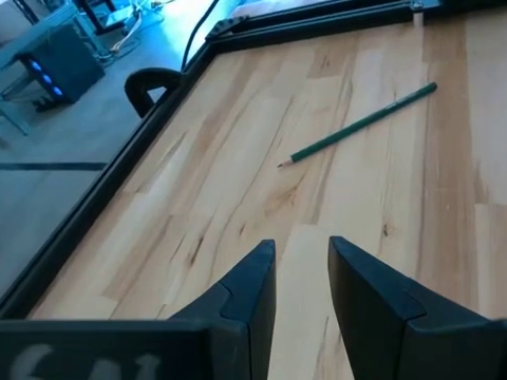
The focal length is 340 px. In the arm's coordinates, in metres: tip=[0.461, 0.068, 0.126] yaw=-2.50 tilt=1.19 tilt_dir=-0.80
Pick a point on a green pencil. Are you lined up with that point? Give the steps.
Green pencil: at (332, 138)
Where the gripper would land if it went straight down: below the image
Offset right in the image: about 0.019 m
Offset up in the image: about 0.213 m
Image right, in the arm's axes = (cos(yaw), sin(yaw)) = (cos(-2.50), sin(-2.50)) = (-0.801, -0.598)
Image up, in the arm's axes = (-sin(yaw), cos(yaw)) = (0.598, -0.801)
Move = offset right * image right + offset up * image up = 0.019 * (-0.801, -0.598) + 0.213 * (0.598, -0.801) = (0.112, -0.182) m
New position = tip + move = (0.461, 0.068) + (0.112, -0.182) = (0.573, -0.114) m
Distance to move = sqrt(0.112^2 + (-0.182)^2) = 0.214 m
Lined up (within 0.02 m)? 0.214 >= 0.02, so no
